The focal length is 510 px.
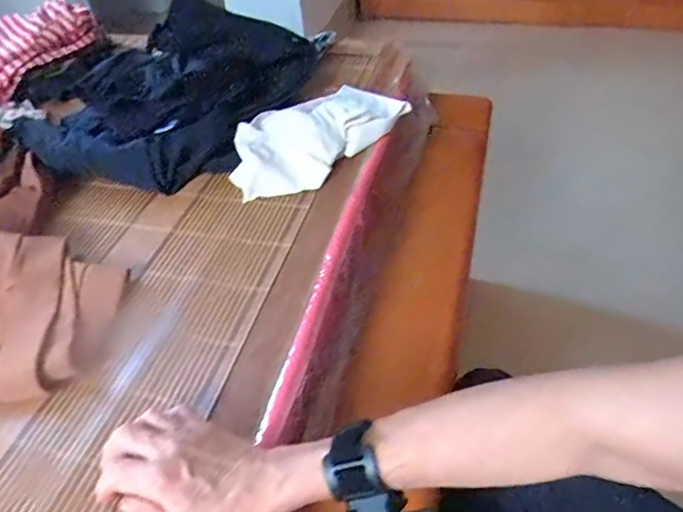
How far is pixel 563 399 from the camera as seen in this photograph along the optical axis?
29.6 centimetres

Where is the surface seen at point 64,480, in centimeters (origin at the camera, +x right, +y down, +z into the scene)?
(-21.6, 17.5, 39.5)

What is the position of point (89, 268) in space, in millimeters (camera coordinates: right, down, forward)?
(-268, 13, 537)

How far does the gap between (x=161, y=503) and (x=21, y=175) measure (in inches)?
19.39

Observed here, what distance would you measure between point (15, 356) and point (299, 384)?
0.866 feet

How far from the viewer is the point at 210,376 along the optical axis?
0.455 meters

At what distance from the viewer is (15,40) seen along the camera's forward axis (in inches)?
33.57

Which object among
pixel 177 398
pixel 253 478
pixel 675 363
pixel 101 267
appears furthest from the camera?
pixel 101 267

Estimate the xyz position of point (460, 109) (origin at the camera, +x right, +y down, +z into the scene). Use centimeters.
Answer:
(21.7, -26.7, 92.1)

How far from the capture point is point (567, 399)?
29.4 centimetres

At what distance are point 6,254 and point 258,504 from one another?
405mm

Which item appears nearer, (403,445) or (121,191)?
(403,445)

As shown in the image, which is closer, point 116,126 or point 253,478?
point 253,478

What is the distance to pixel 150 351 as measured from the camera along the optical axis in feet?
1.561

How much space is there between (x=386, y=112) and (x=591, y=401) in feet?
1.602

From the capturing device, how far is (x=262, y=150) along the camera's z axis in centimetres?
63.3

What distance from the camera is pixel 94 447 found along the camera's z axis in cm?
41.3

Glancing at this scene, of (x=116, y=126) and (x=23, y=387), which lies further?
(x=116, y=126)

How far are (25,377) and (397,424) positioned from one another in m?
0.340

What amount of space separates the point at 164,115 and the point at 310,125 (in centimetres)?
19.1

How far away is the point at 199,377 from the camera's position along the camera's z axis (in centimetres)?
45.4

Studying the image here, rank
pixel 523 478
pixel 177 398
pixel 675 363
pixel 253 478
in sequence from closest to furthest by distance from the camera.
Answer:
pixel 675 363
pixel 523 478
pixel 253 478
pixel 177 398

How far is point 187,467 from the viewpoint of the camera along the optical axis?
0.349 m
